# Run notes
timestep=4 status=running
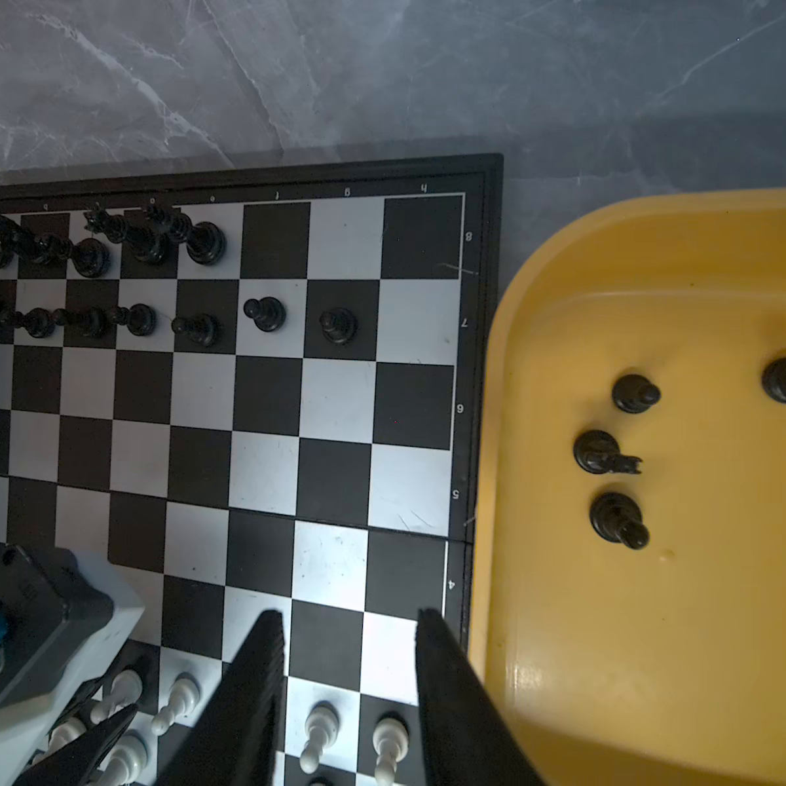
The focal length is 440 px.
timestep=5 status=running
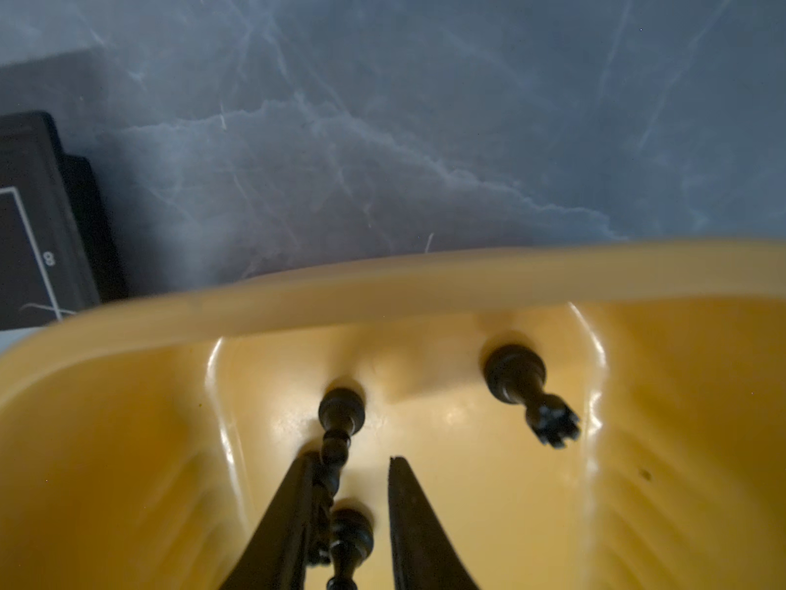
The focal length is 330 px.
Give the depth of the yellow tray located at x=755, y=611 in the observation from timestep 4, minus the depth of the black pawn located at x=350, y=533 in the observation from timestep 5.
6 cm.
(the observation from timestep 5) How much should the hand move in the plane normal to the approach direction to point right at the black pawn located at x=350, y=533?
Right 0 cm, down 4 cm.
